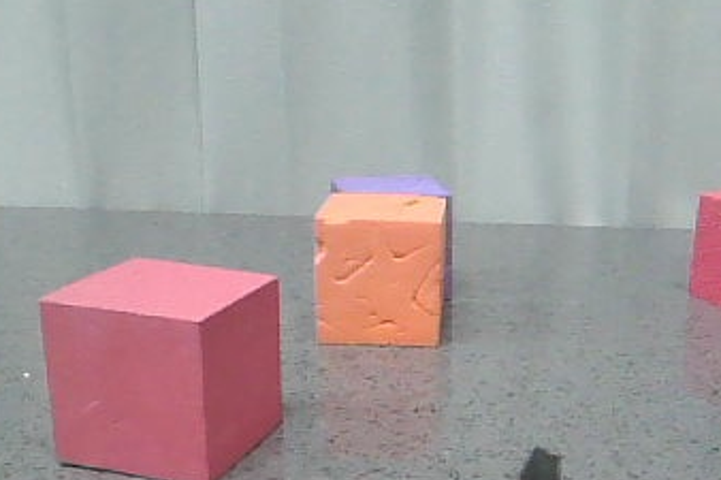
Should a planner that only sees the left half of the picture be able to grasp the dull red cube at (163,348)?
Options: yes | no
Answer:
yes
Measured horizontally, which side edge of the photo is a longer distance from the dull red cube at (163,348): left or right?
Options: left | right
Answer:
right
